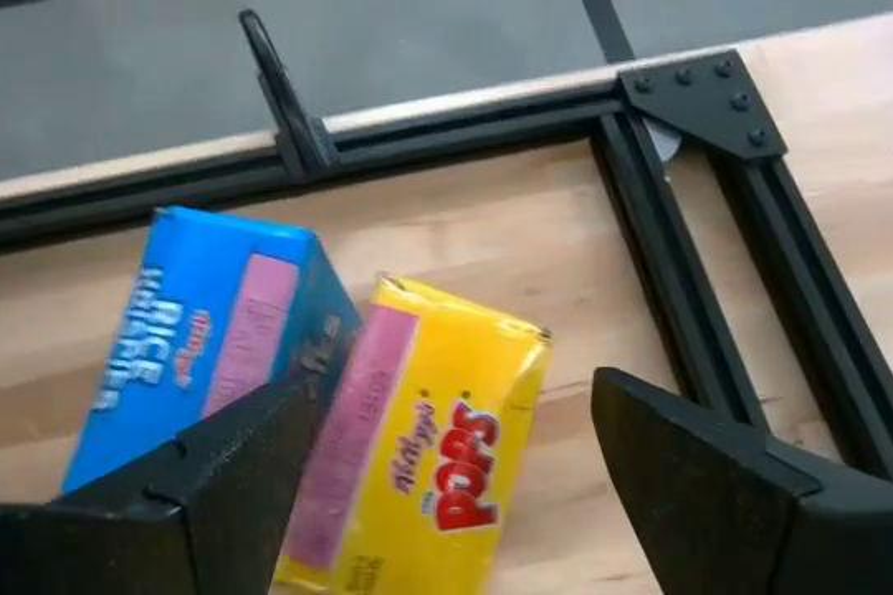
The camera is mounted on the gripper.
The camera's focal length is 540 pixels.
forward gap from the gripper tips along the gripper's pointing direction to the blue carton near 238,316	0.6 inches.
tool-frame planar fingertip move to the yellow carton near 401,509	Left 0.5 inches; down 1.2 inches.
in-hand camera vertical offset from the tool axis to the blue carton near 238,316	Up 0.4 inches.
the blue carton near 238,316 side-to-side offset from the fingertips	Left 1.9 inches.
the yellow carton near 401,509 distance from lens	4.7 inches.
